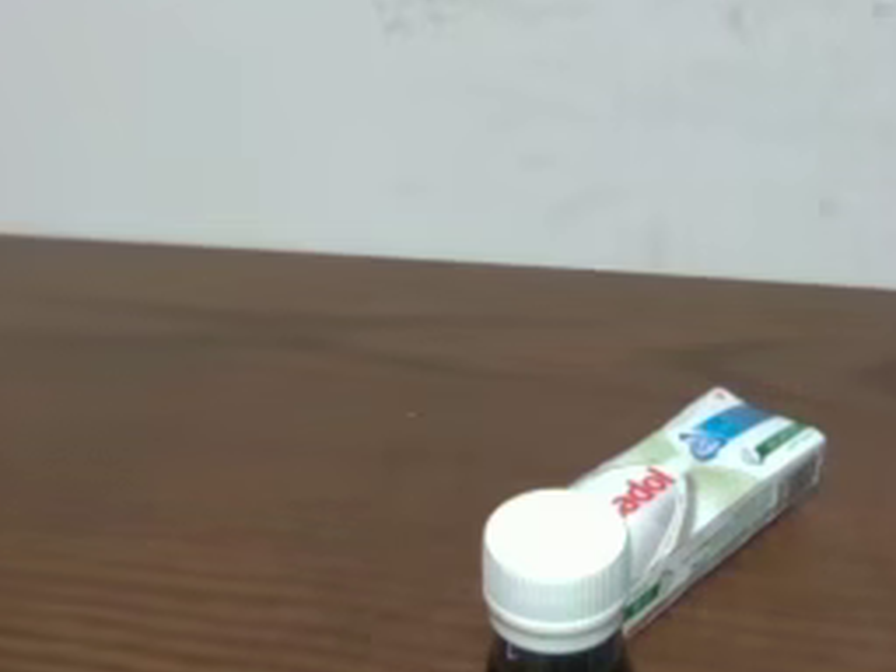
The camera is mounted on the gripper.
- Estimate the white cap's real width, not how big it looks in the image.
1: 0.03 m
2: 0.06 m
- 1
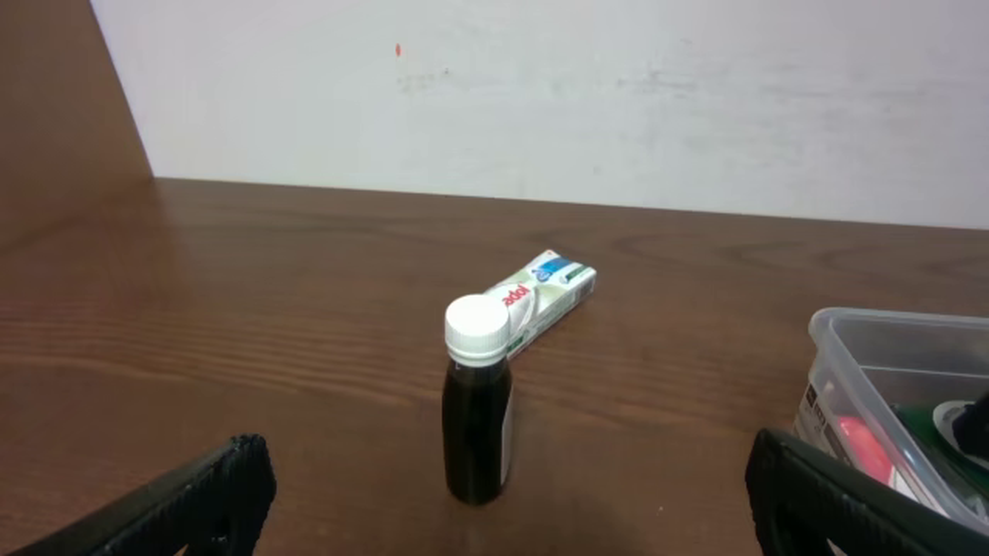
- Estimate the dark bottle's real width, not how big it looks in the image. (in meters) No need to be exact.
- 0.03 m
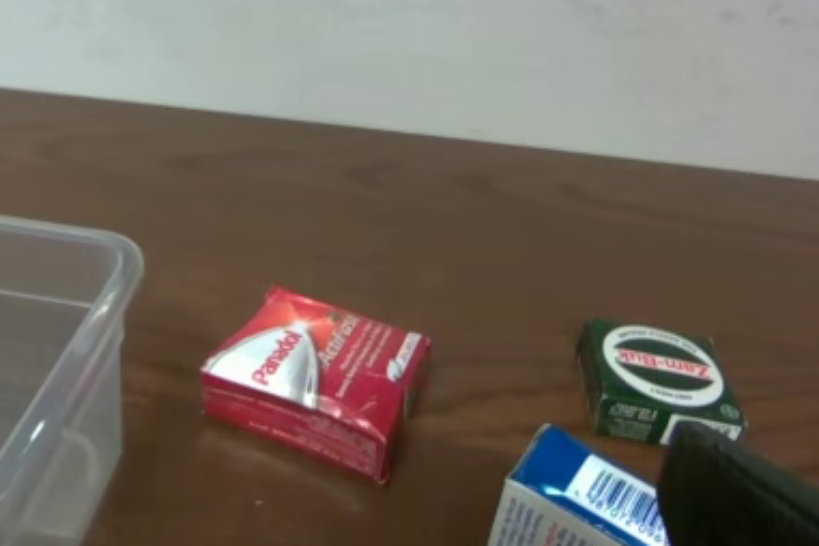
- Estimate the red box at pixel column 312, row 375's real width, not how big it looks in the image.
1: 0.09 m
2: 0.18 m
- 1
